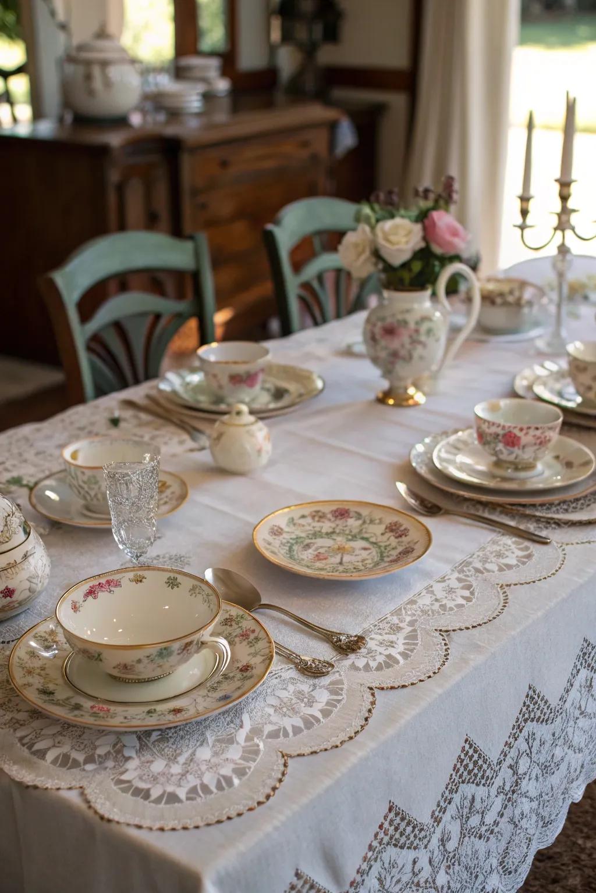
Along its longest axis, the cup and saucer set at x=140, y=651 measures 6.7 inches.
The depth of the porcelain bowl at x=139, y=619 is 39.9 inches.
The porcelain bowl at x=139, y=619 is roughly 4.1 inches across.
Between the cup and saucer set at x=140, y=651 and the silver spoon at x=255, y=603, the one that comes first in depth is the cup and saucer set.
